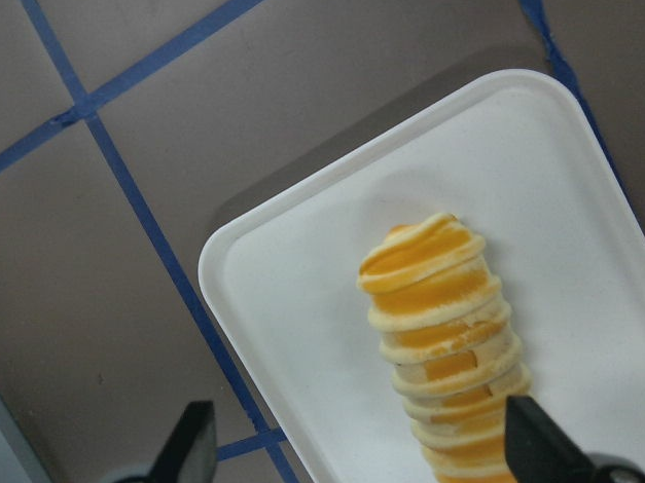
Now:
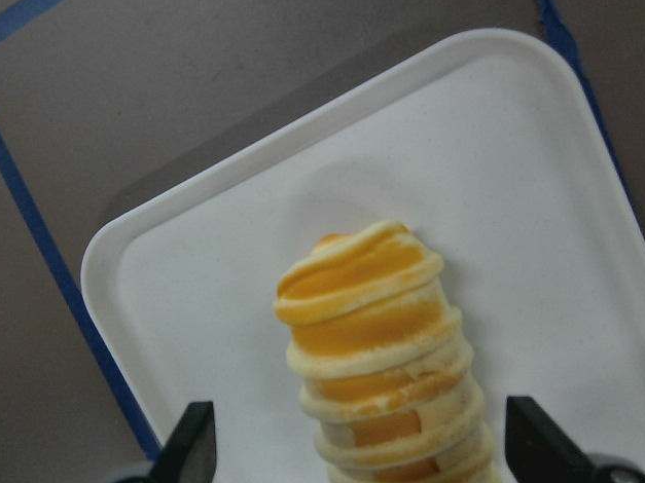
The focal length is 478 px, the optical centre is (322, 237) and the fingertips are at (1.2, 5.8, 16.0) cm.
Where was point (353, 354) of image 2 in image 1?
[424, 310]
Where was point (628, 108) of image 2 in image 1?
[616, 119]
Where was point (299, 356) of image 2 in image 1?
[381, 316]
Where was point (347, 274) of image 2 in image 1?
[416, 253]
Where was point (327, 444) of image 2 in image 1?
[404, 383]
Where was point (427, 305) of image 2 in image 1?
[476, 273]
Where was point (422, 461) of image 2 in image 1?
[479, 388]
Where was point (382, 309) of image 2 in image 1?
[444, 277]
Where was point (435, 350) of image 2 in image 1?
[484, 305]
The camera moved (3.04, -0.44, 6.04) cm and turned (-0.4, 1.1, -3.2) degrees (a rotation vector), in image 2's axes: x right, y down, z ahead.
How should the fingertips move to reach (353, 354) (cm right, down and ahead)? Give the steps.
Same point in image 1: (424, 310)
Lens distortion: small
Corrected for the turn = (424, 310) rotated by (0.4, -1.1, 3.2) degrees = (410, 312)
Parallax in x = 410 - 353 = 57 px
Pixels from centre = 410 - 322 = 88 px
Depth = (focal length * move right - pixels from centre * move ahead) / parallax = (478 * 3.04 - 88 * 6.04) / 57 = (1453.12 - 531.52) / 57 = 921.6 / 57 = 16.2 cm
Right of the camera = (x - centre x) * depth / focal length = (353 - 322) * 16.2 / 478 = 1.1 cm
Down from the camera = (y - centre y) * depth / focal length = (354 - 237) * 16.2 / 478 = 4.0 cm
Offset = (right, down, depth) - fingertips = (1.1, 4.0, 16.2) - (1.2, 5.8, 16.0) = (-0.1, -1.8, 0.2) cm
Between the fingers? no
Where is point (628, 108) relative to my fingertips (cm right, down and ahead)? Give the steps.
Same point in image 1: (616, 119)
Lens distortion: small
Corrected for the turn = (616, 119) rotated by (0.4, -1.1, 3.2) degrees = (610, 133)
Parallax in y = 133 - 108 = 25 px
Pixels from centre = 133 - 237 = -104 px
Depth = (focal length * move down - pixels from centre * move ahead) / parallax = (478 * (-0.44) - (-104) * 6.04) / 25 = (-210.32 - (-628.16)) / 25 = 417.84 / 25 = 16.7 cm
Right of the camera = (x - centre x) * depth / focal length = (628 - 322) * 16.7 / 478 = 10.7 cm
Down from the camera = (y - centre y) * depth / focal length = (108 - 237) * 16.7 / 478 = -4.5 cm
Offset = (right, down, depth) - fingertips = (10.7, -4.5, 16.7) - (1.2, 5.8, 16.0) = (9.5, -10.3, 0.7) cm
Between the fingers? no
